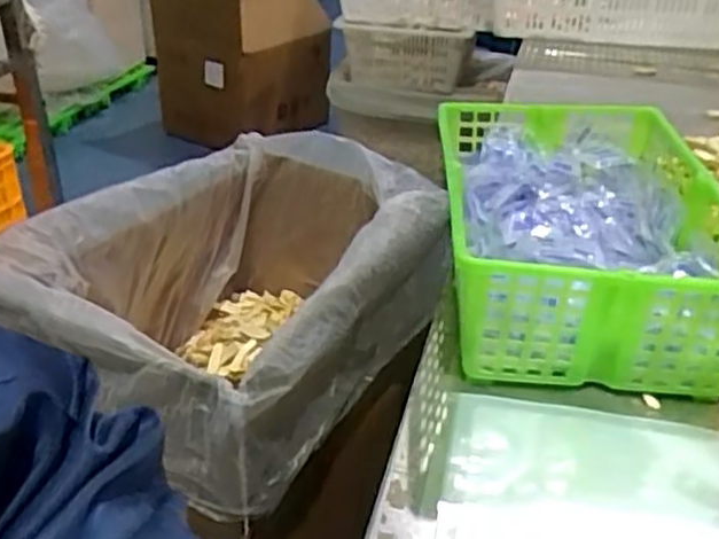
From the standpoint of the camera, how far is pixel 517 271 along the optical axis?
49.3 cm

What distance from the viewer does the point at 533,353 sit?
531 millimetres

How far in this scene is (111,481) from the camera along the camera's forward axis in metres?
0.301

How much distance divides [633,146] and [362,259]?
0.346 metres

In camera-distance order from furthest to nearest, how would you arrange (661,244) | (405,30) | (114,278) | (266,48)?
(266,48)
(405,30)
(114,278)
(661,244)

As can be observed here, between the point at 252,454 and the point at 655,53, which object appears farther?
the point at 655,53

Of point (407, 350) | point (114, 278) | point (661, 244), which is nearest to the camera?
point (661, 244)

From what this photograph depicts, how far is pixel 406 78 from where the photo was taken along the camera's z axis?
7.266 feet

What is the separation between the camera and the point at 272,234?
1333mm

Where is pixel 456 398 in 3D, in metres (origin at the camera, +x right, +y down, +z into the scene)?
(0.067, 0.089, 0.542)

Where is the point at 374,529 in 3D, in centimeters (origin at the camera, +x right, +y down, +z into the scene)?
(0.8, 14.6, 44.2)

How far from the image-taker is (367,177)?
1.180 meters

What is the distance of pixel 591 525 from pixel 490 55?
2.039 metres

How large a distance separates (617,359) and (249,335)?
785 millimetres

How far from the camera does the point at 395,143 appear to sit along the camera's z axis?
2377 millimetres

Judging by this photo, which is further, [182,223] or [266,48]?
[266,48]

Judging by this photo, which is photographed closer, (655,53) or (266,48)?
(655,53)

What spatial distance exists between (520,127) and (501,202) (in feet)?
0.309

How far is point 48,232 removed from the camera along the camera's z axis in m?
1.005

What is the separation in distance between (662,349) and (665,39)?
3.123 feet

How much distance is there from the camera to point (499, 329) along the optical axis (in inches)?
20.62

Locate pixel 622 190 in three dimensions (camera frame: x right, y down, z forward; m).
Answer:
(0.241, -0.072, 0.717)

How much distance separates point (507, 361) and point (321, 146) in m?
0.747
